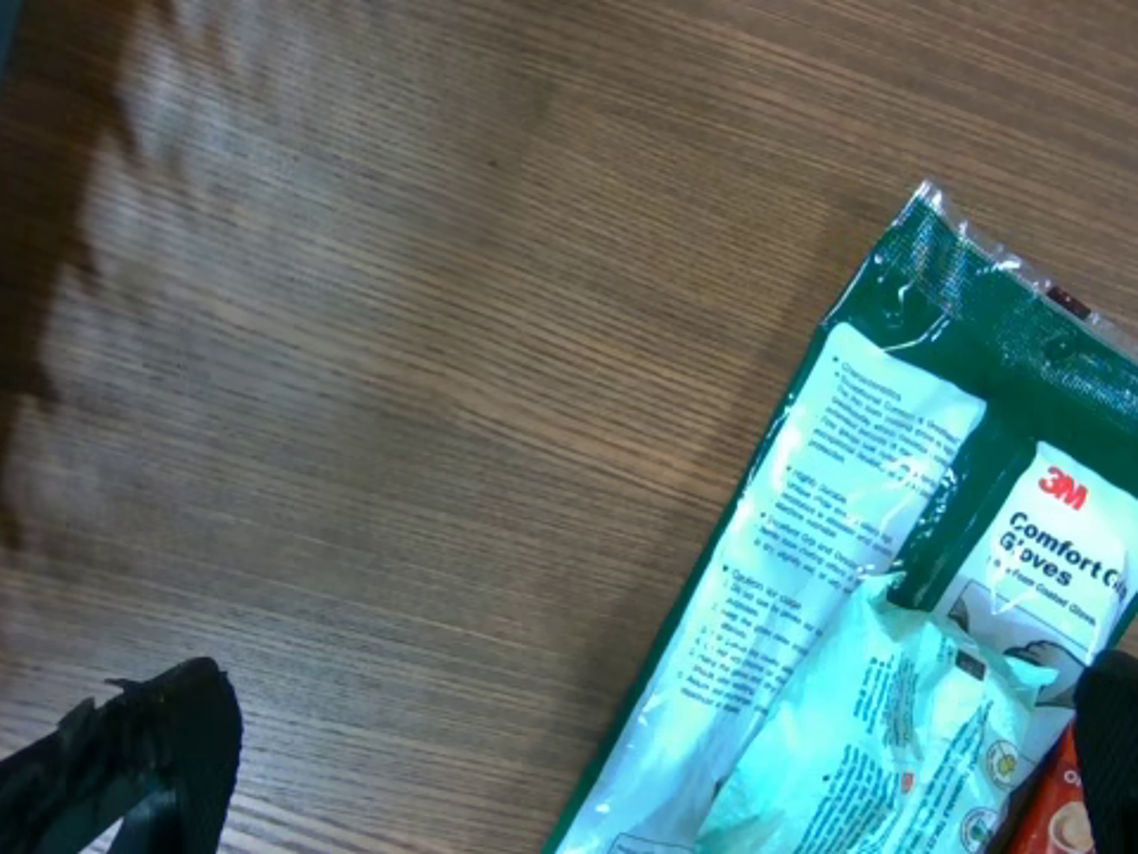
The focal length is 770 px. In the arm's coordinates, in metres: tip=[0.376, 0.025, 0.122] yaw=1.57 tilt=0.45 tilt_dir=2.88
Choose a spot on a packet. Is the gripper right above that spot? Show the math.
Packet: pixel (970, 387)
Spot straight below the gripper: (615, 531)
Gap right in the image ≈ 0.105 m
Gap up in the image ≈ 0.044 m
Image right, in the arm's axes = (cos(yaw), sin(yaw)) = (cos(1.57), sin(1.57)) = (0.001, 1.000)
Image up, in the arm's axes = (-sin(yaw), cos(yaw)) = (-1.000, 0.001)
Move = gap right · image right + gap up · image up = 0.105 · (0.001, 1.000) + 0.044 · (-1.000, 0.001) = (-0.044, 0.105) m
Goal = tip + move = (0.376, 0.025) + (-0.044, 0.105) = (0.332, 0.130) m
Distance to move = √((-0.044)² + 0.105²) = 0.114 m
Lined up (within 0.02 m)? 0.114 ≥ 0.02, so no
